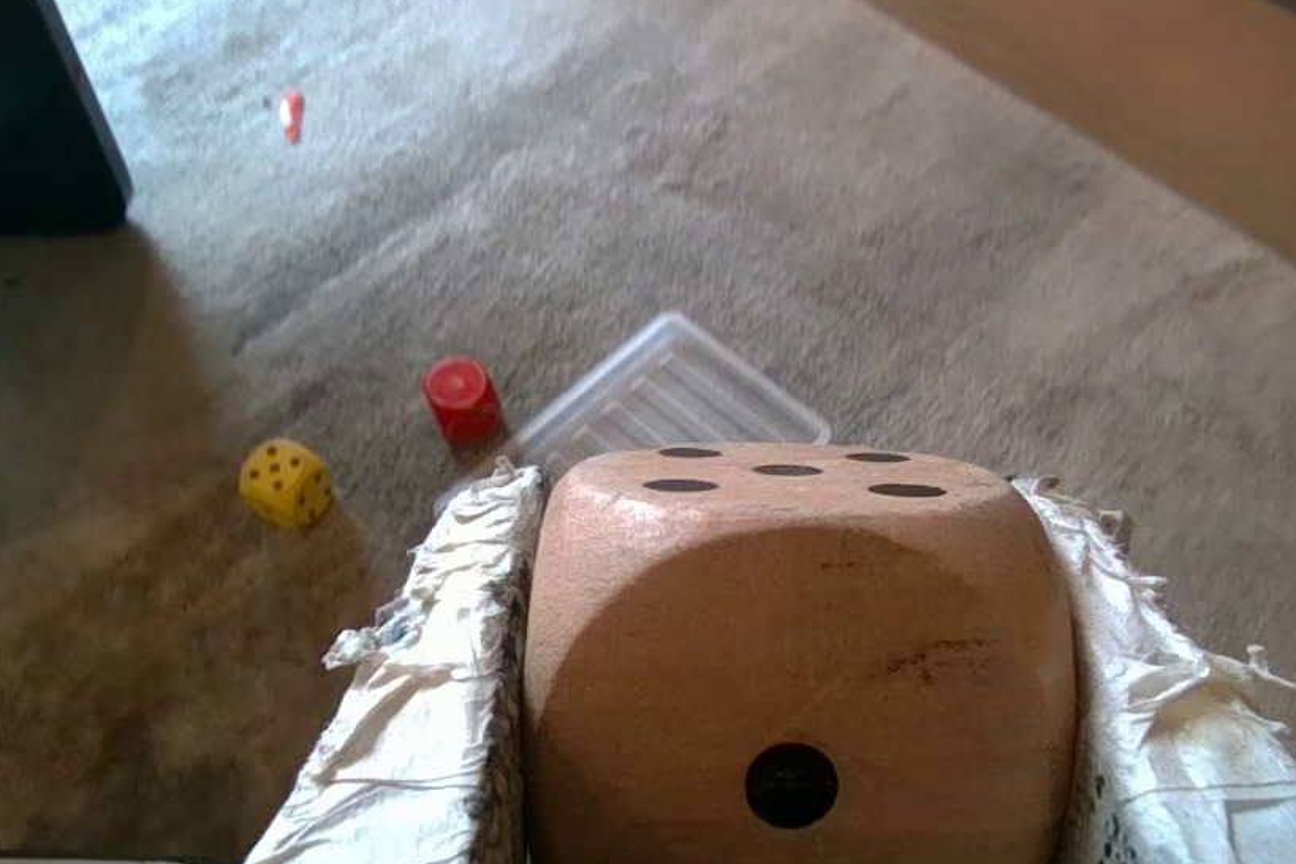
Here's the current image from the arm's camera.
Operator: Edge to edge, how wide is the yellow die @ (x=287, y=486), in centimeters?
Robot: 7.1cm
